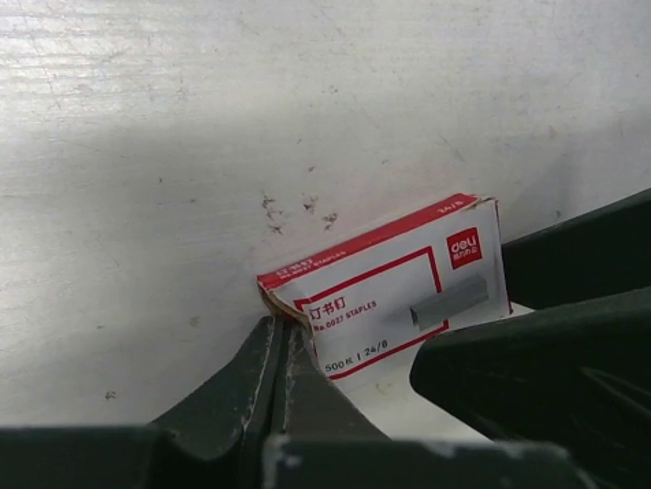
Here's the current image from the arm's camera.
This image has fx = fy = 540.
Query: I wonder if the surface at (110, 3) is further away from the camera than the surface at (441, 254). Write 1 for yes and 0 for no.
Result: 0
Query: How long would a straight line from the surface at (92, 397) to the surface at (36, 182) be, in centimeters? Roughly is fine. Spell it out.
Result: six centimetres
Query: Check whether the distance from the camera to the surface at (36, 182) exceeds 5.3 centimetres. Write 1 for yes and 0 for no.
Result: 1
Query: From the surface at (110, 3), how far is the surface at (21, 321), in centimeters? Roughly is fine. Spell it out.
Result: eight centimetres
